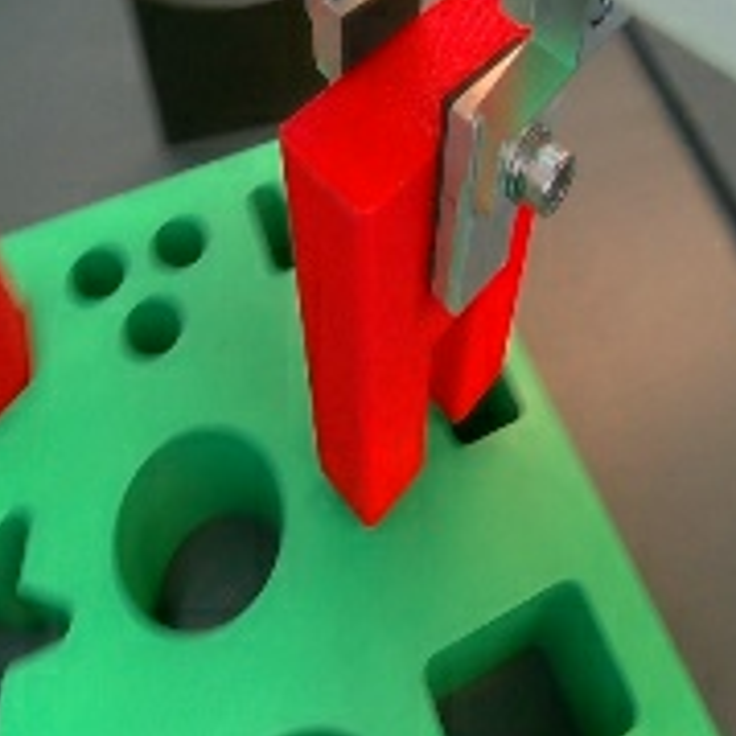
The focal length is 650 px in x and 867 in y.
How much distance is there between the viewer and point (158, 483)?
0.722 feet

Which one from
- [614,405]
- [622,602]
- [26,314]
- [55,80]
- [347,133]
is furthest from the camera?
[55,80]

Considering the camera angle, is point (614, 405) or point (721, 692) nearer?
point (721, 692)

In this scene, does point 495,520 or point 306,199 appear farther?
point 495,520

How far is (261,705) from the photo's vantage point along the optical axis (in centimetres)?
17.8

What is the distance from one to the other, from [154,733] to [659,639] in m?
0.143

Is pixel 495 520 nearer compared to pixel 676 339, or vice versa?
pixel 495 520

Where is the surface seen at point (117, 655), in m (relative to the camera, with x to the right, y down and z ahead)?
(-0.071, 0.061, 0.183)

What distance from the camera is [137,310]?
0.239m

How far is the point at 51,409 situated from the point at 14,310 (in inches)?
1.10

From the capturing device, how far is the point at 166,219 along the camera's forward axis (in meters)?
0.257

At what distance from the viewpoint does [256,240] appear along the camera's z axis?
9.92 inches

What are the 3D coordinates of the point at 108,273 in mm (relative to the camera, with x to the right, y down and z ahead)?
(-104, -29, 258)

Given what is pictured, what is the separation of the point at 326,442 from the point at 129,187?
212mm

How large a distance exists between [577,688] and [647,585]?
0.051 metres

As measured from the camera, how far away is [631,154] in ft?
1.136

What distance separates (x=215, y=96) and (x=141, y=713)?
0.242 metres

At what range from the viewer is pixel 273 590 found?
19.2 centimetres

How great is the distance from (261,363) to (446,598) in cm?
8.8

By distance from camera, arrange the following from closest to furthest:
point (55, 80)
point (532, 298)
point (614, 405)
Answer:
1. point (614, 405)
2. point (532, 298)
3. point (55, 80)

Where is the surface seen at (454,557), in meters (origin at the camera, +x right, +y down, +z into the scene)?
(0.026, 0.043, 0.196)

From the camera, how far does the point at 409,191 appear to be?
0.117 metres

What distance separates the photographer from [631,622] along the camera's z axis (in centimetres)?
18.7
